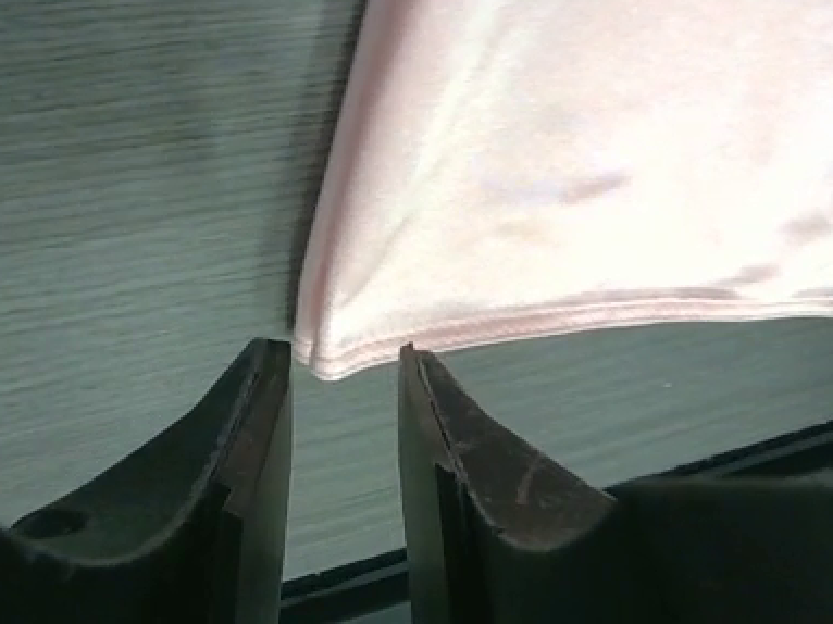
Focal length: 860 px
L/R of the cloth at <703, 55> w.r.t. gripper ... Right
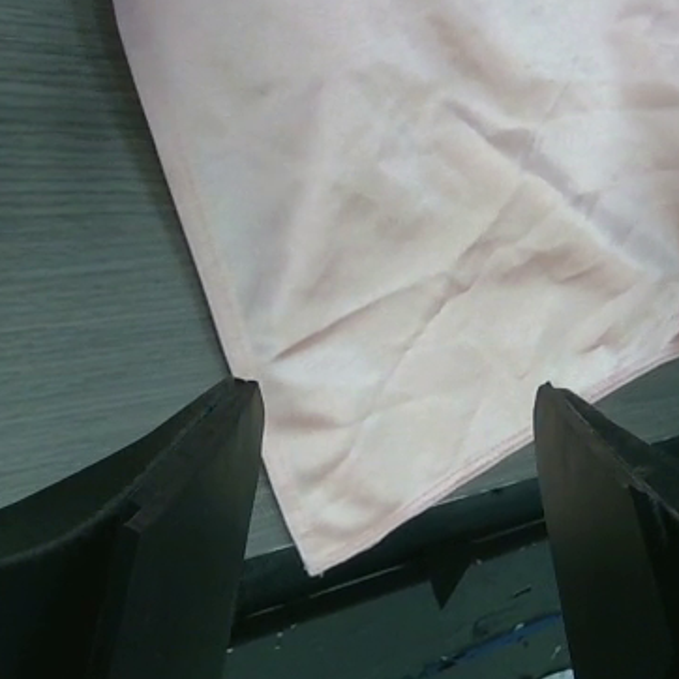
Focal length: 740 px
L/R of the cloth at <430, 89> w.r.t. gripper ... Right
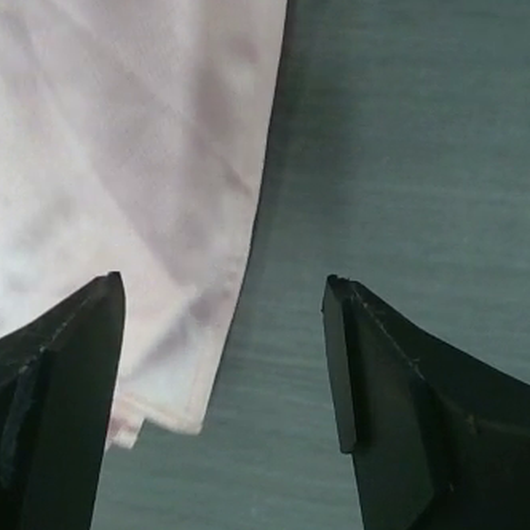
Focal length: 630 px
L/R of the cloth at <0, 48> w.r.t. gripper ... Left
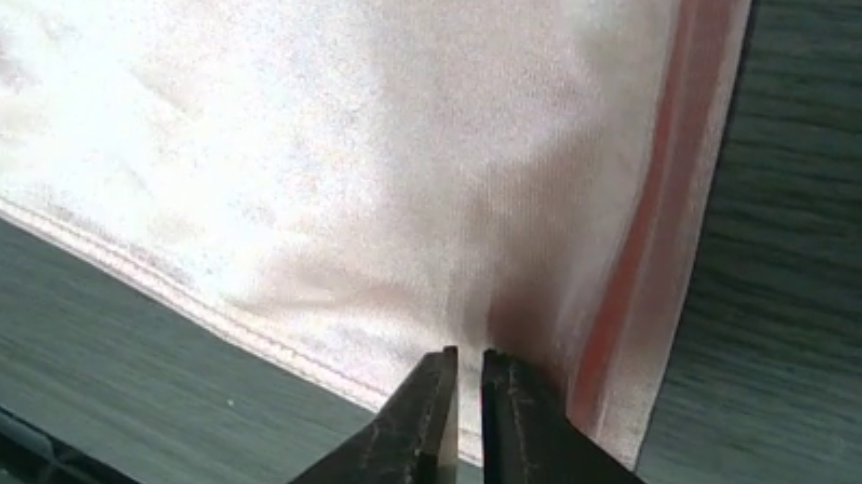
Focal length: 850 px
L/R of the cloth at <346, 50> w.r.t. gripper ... Left
